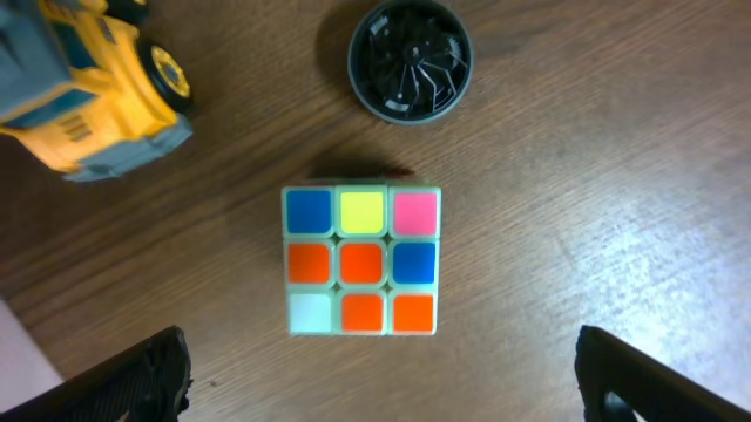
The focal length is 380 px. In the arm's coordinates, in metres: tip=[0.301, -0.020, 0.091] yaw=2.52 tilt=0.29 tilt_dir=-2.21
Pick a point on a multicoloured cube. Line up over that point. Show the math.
Multicoloured cube: at (360, 227)
Spot straight below the gripper: (371, 289)
Error right in the image: about -0.005 m
Error up in the image: about 0.022 m
Image right, in the arm's axes = (cos(yaw), sin(yaw)) = (cos(2.52), sin(2.52)) = (-0.813, 0.582)
Image up, in the arm's axes = (-sin(yaw), cos(yaw)) = (-0.582, -0.813)
Move = error right * image right + error up * image up = -0.005 * (-0.813, 0.582) + 0.022 * (-0.582, -0.813) = (-0.009, -0.021) m
Goal = tip + move = (0.301, -0.020) + (-0.009, -0.021) = (0.292, -0.041) m
Distance to move = sqrt((-0.009)^2 + (-0.021)^2) = 0.023 m
Already lined up (within 0.02 m)? 0.023 >= 0.02, so no
